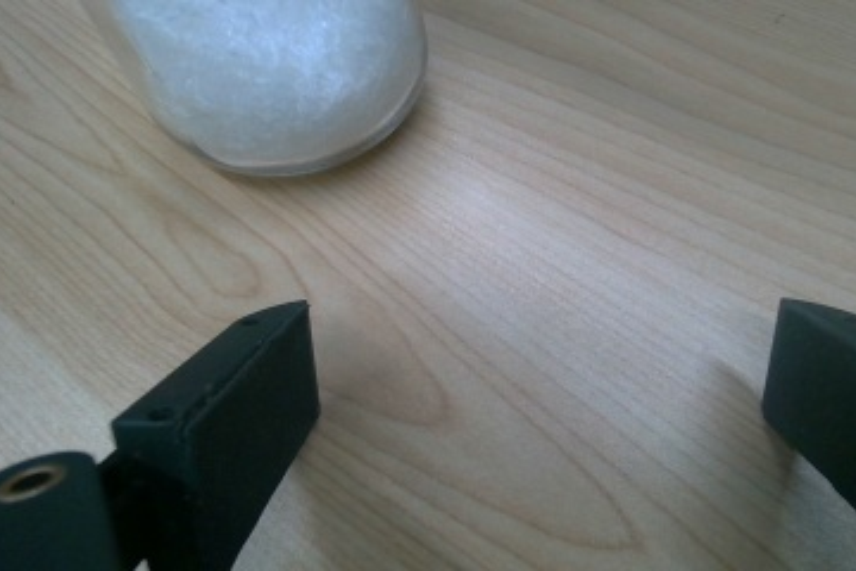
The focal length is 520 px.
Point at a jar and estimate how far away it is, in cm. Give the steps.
Pixel: (277, 82)
Edge pixels: (134, 86), (419, 86)
Apparent size = 419 - 134 = 285 px
Actual size ≈ 7.4 cm
Depth = focal length × actual size / apparent size = 520 × 7.4 / 285 = 13.5 cm
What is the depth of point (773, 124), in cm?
16.8
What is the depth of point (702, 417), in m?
0.119
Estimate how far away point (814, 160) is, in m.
0.161
